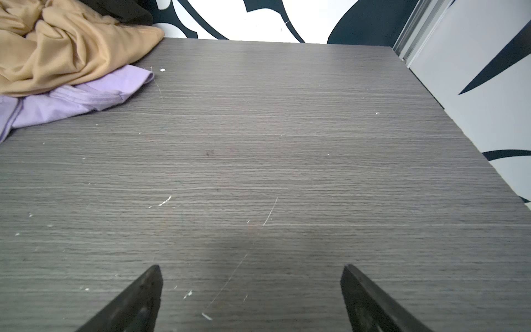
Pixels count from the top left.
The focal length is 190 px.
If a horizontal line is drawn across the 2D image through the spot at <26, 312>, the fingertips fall above it.
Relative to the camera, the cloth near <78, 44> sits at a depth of 230 millimeters.
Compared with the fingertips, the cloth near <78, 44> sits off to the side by 215 millimeters left.
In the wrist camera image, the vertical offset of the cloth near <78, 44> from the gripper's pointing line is 112 millimeters up.
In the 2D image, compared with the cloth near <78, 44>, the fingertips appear lower.
